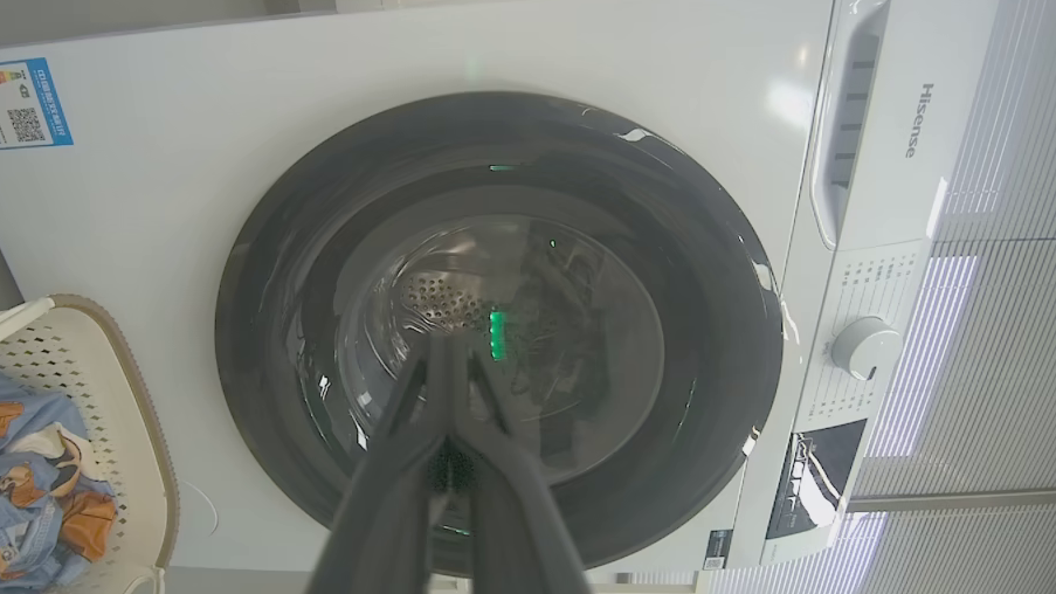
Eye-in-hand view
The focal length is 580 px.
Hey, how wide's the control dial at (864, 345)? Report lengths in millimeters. approximately 51 millimeters
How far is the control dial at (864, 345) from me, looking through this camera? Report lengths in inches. approximately 18.2 inches
